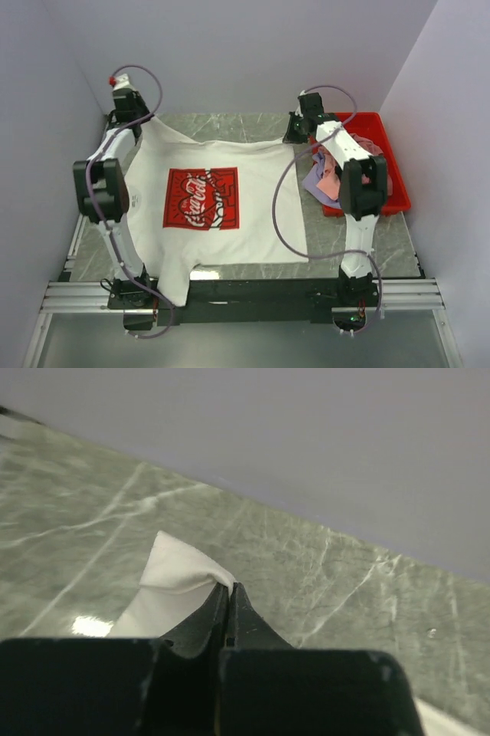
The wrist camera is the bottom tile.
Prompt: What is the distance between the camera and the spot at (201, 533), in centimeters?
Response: Around 31.3 centimeters.

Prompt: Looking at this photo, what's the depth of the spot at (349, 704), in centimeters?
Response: 3.0 centimeters, roughly.

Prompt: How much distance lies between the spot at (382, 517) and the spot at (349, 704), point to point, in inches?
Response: I get 13.3 inches.

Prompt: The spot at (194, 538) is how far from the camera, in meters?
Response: Roughly 0.310 meters from the viewpoint.

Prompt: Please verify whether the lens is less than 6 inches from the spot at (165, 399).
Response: no

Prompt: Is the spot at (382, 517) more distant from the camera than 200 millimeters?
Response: yes

